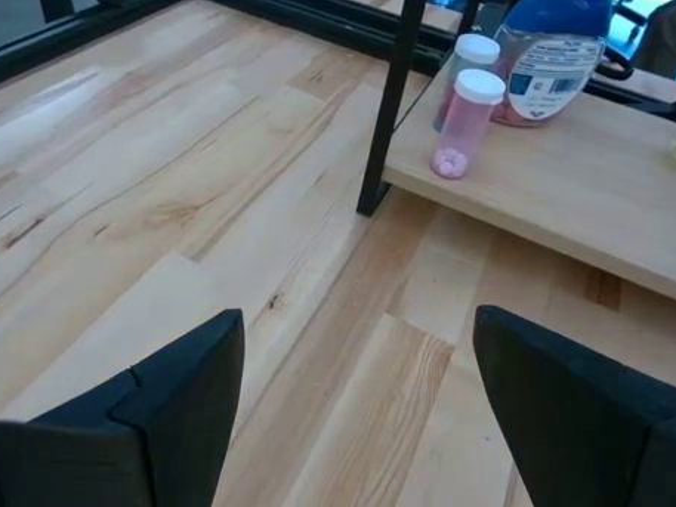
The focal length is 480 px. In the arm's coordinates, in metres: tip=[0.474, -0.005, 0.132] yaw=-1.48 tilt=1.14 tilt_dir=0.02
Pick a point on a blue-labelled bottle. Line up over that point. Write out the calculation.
Blue-labelled bottle: pixel (552, 64)
Spot straight below the gripper: below the picture
Error right in the picture ~ 0.150 m
Error up in the picture ~ 0.243 m
Picture right, in the arm's axes = (cos(yaw), sin(yaw)) = (cos(-1.48), sin(-1.48)) = (0.091, -0.996)
Picture up, in the arm's axes = (-sin(yaw), cos(yaw)) = (0.996, 0.091)
Move = error right * picture right + error up * picture up = 0.150 * (0.091, -0.996) + 0.243 * (0.996, 0.091) = (0.256, -0.127) m
New position = tip + move = (0.474, -0.005) + (0.256, -0.127) = (0.730, -0.132) m
Distance to move = sqrt(0.256**2 + (-0.127)**2) = 0.286 m
Lined up before the move (within 0.02 m)? 0.286 >= 0.02, so no
